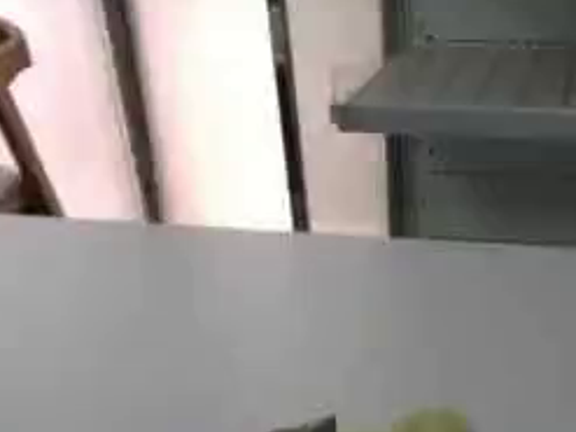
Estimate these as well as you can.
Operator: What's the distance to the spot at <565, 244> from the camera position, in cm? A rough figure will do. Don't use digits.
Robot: one hundred thirty-five centimetres
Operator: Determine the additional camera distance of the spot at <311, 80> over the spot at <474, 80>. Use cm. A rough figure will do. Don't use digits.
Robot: fifty-eight centimetres
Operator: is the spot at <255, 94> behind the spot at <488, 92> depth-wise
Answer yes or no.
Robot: yes
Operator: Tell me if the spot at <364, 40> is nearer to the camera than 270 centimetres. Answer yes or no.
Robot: yes
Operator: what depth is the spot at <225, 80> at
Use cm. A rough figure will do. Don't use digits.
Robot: one hundred eighty centimetres
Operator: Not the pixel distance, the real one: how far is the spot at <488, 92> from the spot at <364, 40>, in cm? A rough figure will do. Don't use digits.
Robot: sixty centimetres
